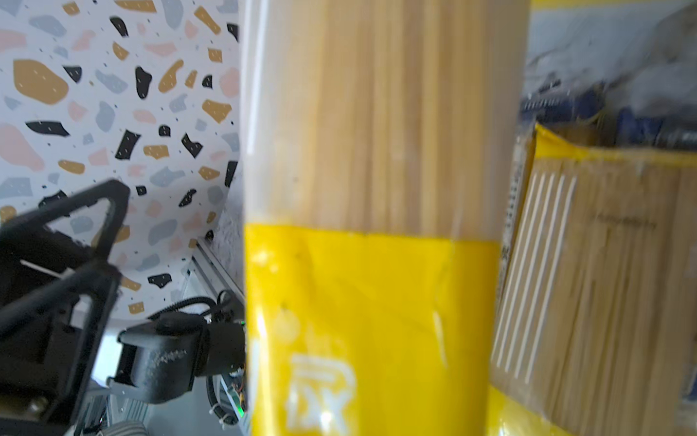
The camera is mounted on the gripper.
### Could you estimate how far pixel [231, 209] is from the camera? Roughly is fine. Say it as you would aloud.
sixty-four centimetres

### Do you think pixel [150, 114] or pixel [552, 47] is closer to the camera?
pixel [552, 47]

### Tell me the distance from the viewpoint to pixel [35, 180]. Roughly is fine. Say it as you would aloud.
fifty-five centimetres

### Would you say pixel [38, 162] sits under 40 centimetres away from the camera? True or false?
false

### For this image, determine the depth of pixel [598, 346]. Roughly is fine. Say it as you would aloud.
sixteen centimetres

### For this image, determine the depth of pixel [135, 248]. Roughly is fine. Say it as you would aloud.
sixty-seven centimetres

